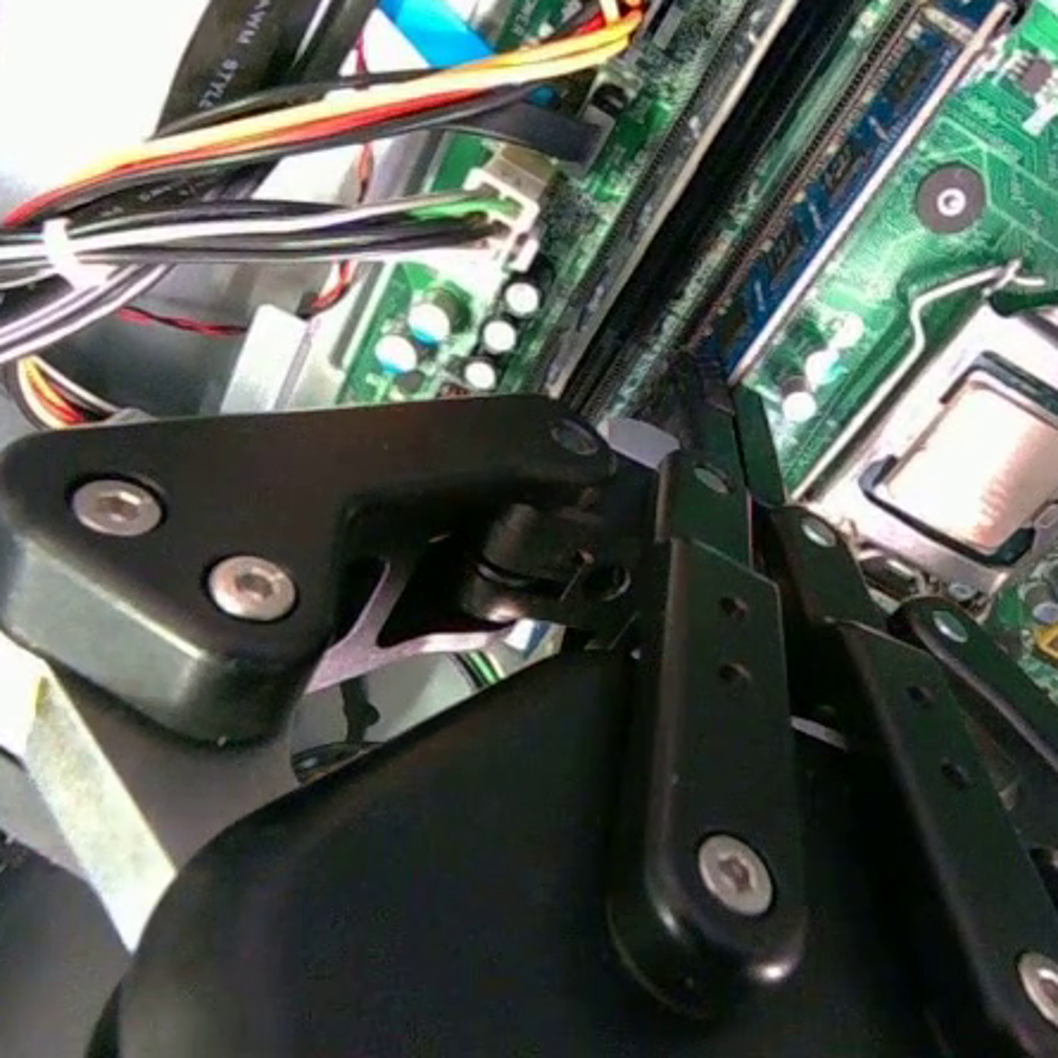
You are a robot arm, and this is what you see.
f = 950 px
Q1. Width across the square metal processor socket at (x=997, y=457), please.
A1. 32 millimeters

